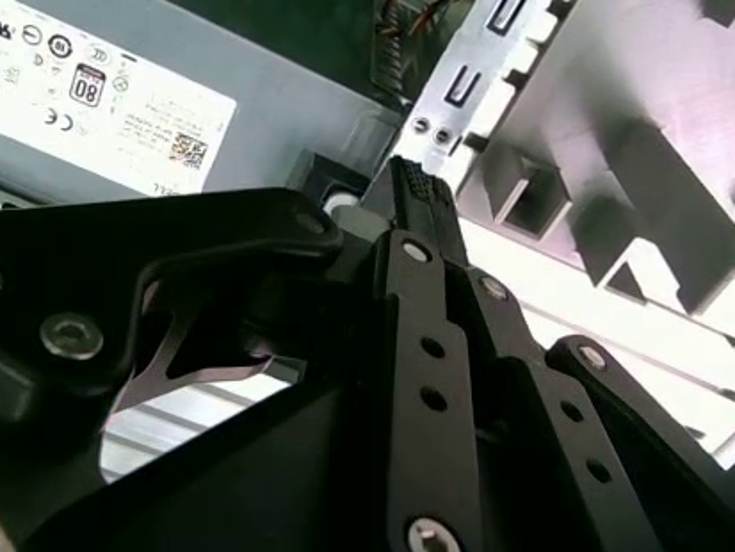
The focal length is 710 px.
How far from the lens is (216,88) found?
0.672 ft

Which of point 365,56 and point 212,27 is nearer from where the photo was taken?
point 212,27

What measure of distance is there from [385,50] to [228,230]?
0.539 feet

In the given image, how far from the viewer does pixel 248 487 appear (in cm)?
7.1

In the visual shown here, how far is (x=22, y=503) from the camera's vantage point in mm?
68

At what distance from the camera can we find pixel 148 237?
96 millimetres

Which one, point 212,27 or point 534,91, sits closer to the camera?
point 212,27

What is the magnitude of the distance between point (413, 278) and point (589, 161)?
0.975ft

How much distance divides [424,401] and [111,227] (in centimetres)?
4.8

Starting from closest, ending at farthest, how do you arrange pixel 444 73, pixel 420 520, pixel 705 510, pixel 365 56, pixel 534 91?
pixel 420 520 → pixel 705 510 → pixel 444 73 → pixel 365 56 → pixel 534 91

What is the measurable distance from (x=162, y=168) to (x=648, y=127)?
0.258 metres

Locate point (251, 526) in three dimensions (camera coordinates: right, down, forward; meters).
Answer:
(-0.011, 0.023, 0.067)

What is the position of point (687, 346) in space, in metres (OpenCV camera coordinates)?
(0.207, 0.045, 0.459)

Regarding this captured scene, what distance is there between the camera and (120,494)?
64mm

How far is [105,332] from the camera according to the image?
0.078 m

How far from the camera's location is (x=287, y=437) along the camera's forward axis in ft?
0.260

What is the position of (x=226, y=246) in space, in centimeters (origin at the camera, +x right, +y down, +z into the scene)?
(-2.1, -0.4, 10.2)

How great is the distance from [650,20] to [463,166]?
11.8cm

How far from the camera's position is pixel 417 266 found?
0.118 m

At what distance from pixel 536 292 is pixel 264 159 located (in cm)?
26.4

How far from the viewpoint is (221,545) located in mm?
64

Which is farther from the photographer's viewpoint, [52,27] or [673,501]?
[52,27]

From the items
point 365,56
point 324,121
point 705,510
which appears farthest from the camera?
point 365,56
